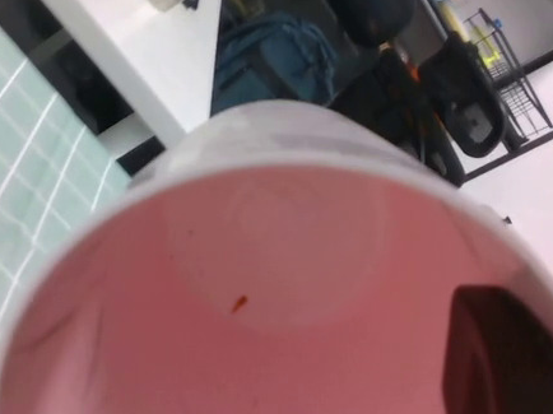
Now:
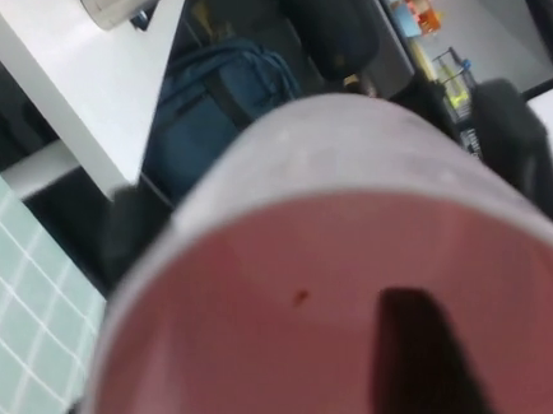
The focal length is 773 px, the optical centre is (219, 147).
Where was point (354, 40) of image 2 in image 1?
[386, 6]
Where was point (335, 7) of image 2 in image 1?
out of view
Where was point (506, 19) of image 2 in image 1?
out of view
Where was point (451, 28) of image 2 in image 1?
out of view
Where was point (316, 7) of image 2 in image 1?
out of view
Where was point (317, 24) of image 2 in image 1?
out of view
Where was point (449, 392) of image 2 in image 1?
on the gripper
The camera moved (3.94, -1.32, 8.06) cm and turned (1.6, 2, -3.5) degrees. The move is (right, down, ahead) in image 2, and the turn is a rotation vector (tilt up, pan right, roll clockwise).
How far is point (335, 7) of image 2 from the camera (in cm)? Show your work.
In image 1: out of view, so can't triangulate
Estimated depth ~ 196.6 cm
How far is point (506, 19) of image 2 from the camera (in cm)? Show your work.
In image 1: out of view, so can't triangulate
Estimated depth ~ 240.4 cm
